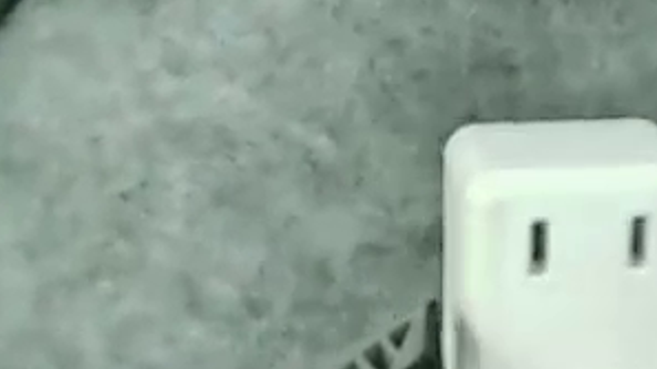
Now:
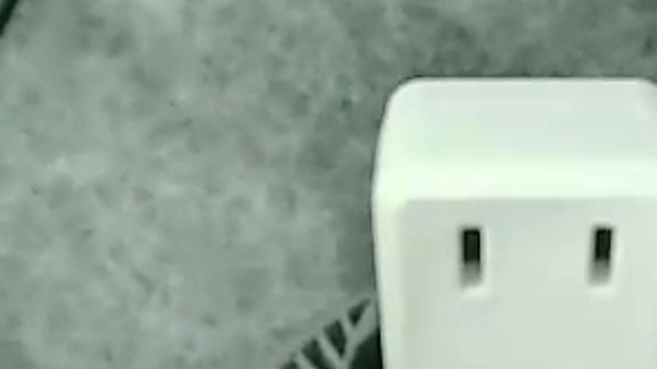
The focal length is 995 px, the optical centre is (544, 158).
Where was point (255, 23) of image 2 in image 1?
out of view
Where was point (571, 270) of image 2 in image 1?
moved
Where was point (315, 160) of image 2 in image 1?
out of view
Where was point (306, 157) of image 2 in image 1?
out of view
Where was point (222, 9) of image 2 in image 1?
out of view
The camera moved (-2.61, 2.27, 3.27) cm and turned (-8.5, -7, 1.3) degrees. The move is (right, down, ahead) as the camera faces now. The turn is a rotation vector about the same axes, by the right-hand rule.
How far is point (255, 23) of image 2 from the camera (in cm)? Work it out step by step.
Same point in image 1: out of view, so can't triangulate
Estimated depth ≈ 10.5 cm
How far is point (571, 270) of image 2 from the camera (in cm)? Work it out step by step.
Same point in image 1: it moved, so can't triangulate
Estimated depth ≈ 9.2 cm
